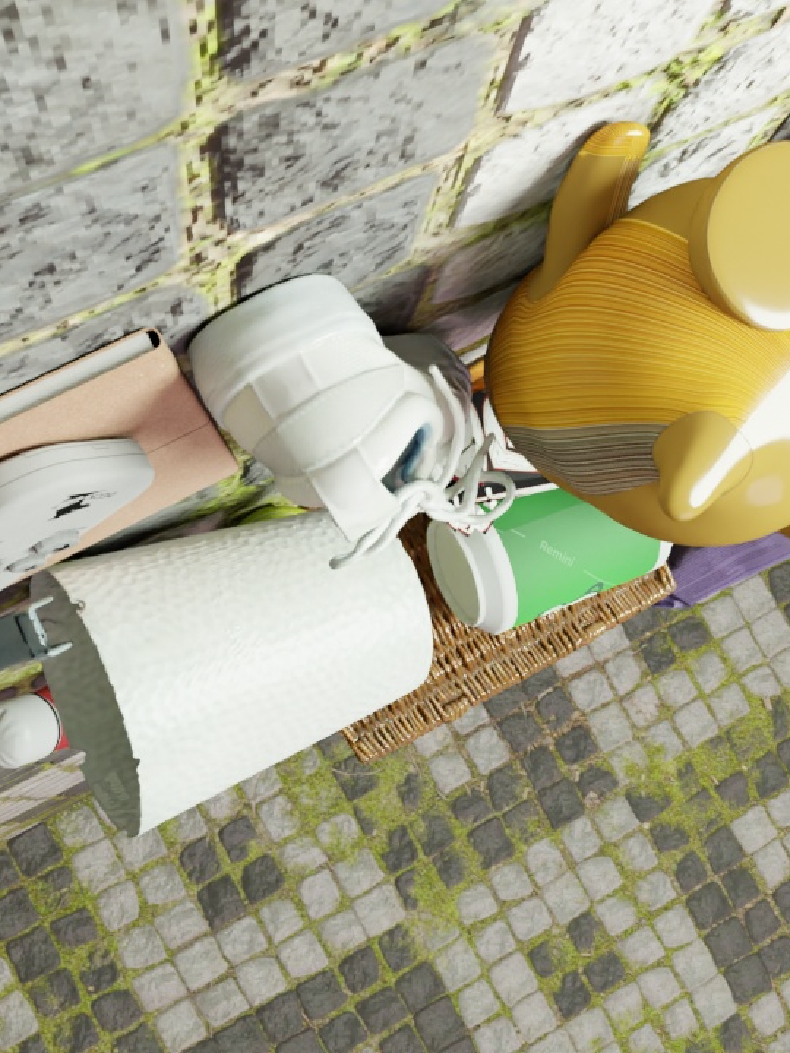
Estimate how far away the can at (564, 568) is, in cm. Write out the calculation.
Opposite edges: (459, 621), (669, 544)
True size ≈ 13.8 cm
Size in the image = √((669 − 459)² + (621 − 544)²) = 224 px
Focal length ≈ 1340 px
Distance from the camera = focal length × true size ÷ size in the image = 1340 × 13.8 ÷ 224 = 82.6 cm
